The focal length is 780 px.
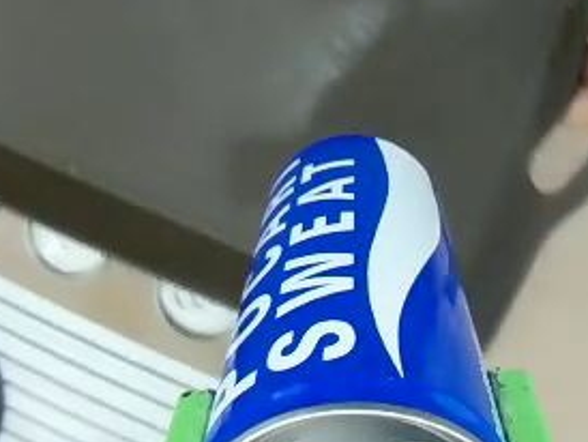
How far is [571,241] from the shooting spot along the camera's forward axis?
1.685 feet

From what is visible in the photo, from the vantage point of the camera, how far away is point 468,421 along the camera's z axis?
4.36 inches

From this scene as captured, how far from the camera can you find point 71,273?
16.66 inches

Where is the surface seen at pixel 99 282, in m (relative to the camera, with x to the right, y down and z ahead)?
(-0.148, 0.046, 0.577)

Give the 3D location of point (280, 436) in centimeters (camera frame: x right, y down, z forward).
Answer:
(-0.3, 3.2, 11.4)

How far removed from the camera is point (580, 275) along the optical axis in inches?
20.44

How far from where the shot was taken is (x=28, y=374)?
30.75 inches

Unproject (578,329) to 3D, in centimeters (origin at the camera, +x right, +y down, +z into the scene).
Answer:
(20.4, 7.9, 53.0)

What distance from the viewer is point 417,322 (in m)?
0.134

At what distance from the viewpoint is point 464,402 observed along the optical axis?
0.114m

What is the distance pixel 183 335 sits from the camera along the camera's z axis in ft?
1.899

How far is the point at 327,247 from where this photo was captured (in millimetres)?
156
